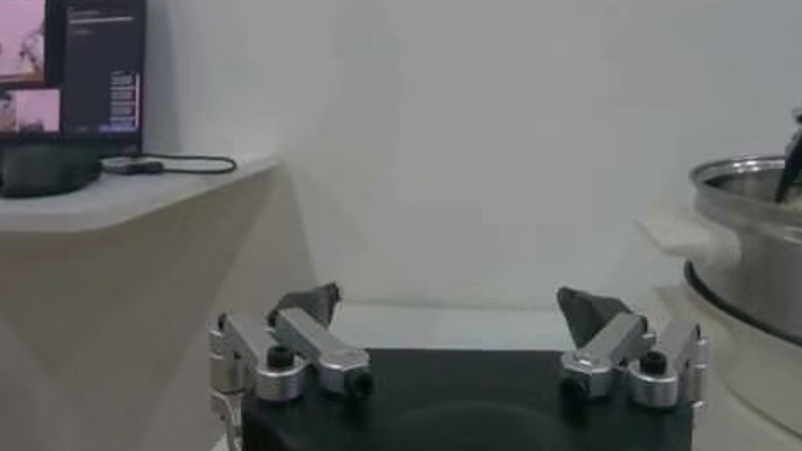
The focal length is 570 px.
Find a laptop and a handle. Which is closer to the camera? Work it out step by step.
Laptop: pixel (31, 33), depth ≈ 75.8 cm
Handle: pixel (685, 234), depth ≈ 36.0 cm
Depths: 36.0 < 75.8
Closer: handle
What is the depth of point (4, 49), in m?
0.764
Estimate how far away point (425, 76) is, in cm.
71.9
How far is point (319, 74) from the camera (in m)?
0.742
